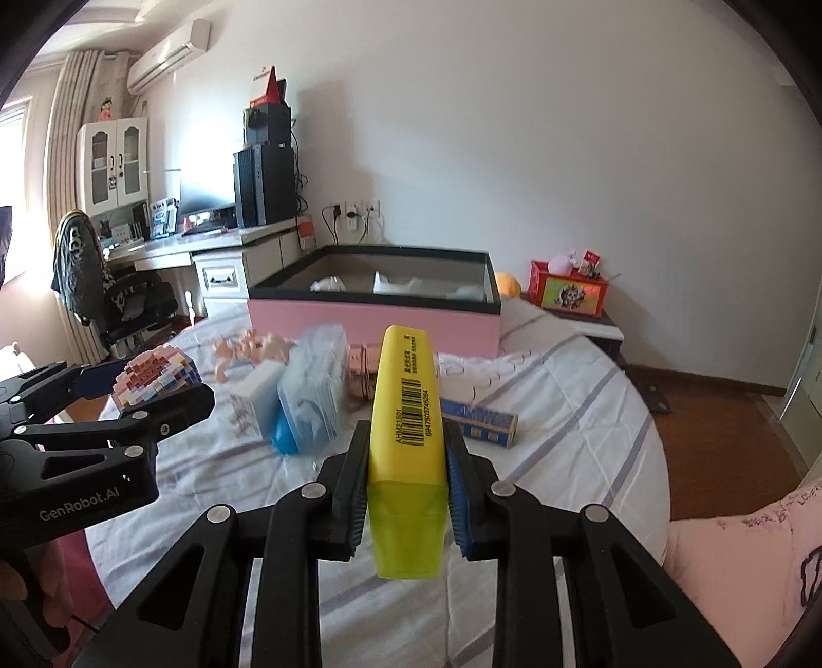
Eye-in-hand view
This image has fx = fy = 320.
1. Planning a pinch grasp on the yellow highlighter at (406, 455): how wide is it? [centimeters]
Approx. 2.4cm
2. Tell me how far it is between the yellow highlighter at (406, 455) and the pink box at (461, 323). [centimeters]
Approx. 22.2cm
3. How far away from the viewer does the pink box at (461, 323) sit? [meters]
Approx. 0.301m
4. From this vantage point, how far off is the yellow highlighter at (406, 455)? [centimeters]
Approx. 9.4cm
